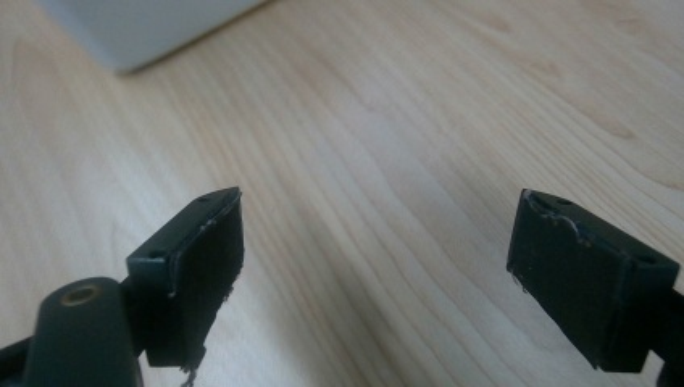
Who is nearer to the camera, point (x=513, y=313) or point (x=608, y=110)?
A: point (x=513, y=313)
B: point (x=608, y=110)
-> A
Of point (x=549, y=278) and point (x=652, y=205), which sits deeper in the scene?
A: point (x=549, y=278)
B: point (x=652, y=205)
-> B
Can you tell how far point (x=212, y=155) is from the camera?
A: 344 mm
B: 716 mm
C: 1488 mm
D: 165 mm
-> D
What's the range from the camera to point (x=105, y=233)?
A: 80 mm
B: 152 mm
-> B
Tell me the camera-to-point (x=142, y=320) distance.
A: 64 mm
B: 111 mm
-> A
